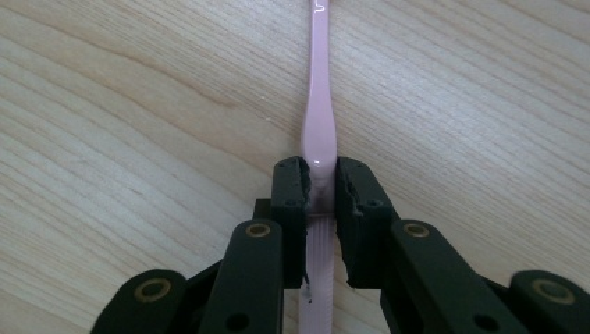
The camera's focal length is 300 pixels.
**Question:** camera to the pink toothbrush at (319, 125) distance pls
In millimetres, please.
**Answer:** That's 93 millimetres.

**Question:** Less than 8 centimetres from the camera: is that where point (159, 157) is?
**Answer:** No.

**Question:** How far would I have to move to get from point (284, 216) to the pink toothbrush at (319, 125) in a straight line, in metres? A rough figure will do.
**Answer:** Looks like 0.03 metres.

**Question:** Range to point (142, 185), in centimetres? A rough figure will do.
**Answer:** Looks like 12 centimetres.

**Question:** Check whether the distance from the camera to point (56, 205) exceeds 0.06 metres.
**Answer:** Yes.

